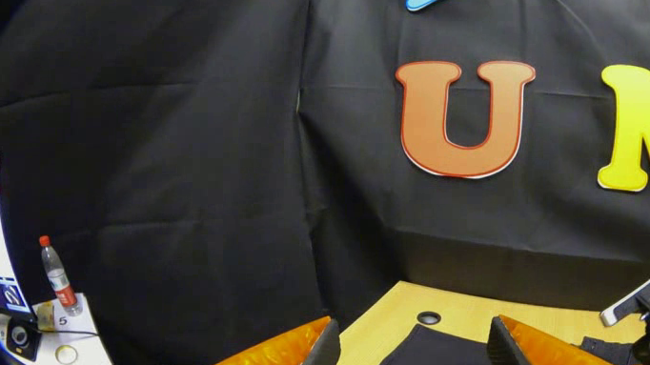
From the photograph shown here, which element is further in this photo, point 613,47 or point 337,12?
point 337,12

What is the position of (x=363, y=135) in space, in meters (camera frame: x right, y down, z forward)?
(0.088, -0.127, 0.718)

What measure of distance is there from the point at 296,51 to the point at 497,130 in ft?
1.917

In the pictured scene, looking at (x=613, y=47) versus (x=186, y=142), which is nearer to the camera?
(x=613, y=47)

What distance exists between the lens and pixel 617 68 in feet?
1.186

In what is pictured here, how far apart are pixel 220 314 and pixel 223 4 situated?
930mm

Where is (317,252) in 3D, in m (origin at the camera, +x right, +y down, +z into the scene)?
(-0.025, 0.213, 0.818)

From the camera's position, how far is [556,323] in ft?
1.493

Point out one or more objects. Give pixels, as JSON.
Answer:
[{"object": "side table", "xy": [68, 354]}, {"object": "plastic bottle", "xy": [56, 273]}]

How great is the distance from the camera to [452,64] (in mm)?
589

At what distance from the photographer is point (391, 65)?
692 mm

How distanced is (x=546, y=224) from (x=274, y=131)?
689 mm

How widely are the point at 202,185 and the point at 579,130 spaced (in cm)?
84.9

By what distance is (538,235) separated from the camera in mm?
512

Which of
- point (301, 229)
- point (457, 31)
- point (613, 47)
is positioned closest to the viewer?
point (613, 47)

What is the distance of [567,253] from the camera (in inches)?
18.66

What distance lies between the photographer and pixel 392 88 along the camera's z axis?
2.292 feet

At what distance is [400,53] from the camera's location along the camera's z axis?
66.9 cm
